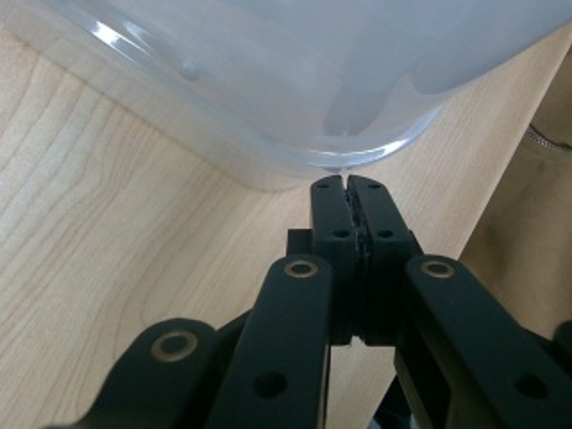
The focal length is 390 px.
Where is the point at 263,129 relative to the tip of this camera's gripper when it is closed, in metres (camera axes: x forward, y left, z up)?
(0.097, 0.025, 0.040)

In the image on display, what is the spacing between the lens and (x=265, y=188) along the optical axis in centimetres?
20.5

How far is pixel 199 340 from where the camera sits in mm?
63

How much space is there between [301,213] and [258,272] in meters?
0.038

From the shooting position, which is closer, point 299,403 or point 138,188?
point 299,403

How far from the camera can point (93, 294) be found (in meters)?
0.192

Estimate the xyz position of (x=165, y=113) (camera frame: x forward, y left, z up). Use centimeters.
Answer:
(19.9, 6.0, 5.1)

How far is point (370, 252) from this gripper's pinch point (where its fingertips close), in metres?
0.025

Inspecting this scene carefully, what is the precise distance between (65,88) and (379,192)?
16.4 centimetres

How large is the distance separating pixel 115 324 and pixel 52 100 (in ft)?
0.363

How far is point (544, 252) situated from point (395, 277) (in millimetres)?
169

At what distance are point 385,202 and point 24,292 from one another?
6.85 inches

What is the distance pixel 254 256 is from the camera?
8.00 inches

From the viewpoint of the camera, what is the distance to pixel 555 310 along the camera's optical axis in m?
0.193

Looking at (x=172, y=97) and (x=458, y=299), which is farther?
(x=172, y=97)

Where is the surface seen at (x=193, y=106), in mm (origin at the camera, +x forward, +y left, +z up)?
(201, 46, 55)

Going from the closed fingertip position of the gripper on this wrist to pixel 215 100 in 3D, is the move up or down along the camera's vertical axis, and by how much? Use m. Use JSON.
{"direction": "up", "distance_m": 0.054}

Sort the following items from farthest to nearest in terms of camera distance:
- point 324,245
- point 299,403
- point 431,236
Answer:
point 431,236 > point 324,245 > point 299,403

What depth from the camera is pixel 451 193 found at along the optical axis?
8.71 inches

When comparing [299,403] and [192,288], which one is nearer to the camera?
[299,403]

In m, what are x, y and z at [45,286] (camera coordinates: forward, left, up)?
(0.189, 0.111, -0.034)

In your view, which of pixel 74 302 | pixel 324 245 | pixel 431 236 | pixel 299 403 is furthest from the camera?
pixel 431 236

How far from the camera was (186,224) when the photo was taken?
0.199 meters

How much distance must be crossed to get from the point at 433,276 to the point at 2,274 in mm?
195

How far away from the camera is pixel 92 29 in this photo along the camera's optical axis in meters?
0.196

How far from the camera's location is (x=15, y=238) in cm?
18.8

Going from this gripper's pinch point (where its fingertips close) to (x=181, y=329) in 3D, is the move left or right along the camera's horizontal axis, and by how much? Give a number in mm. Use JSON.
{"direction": "left", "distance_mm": 30}
